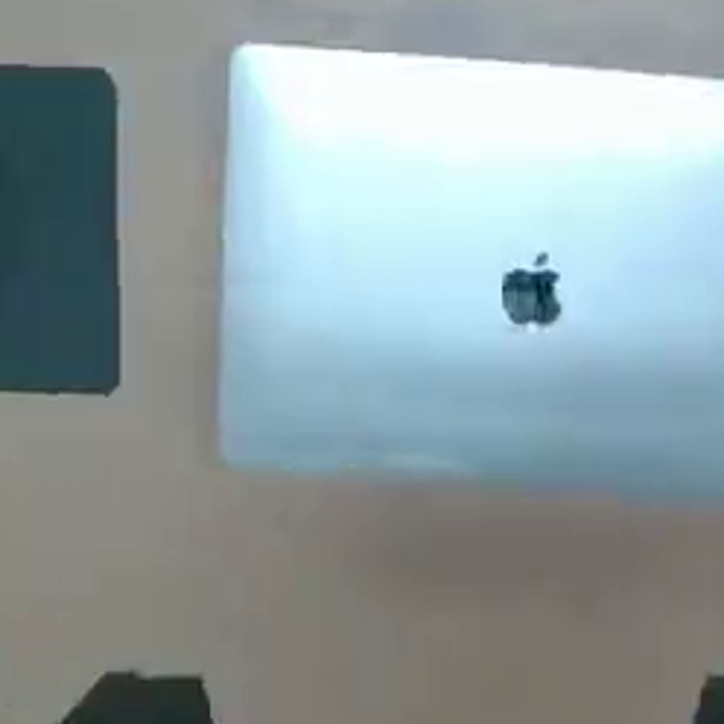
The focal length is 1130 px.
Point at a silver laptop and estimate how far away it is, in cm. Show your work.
Pixel: (547, 275)
Opposite edges: (512, 482), (545, 66)
Apparent size = √((545 - 512)² + (482 - 66)²) = 417 px
True size ≈ 20.7 cm
Depth = focal length · true size / apparent size = 1130 · 20.7 / 417 = 56.1 cm
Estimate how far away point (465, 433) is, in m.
0.572
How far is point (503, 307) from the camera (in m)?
0.561
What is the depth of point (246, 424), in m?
0.570
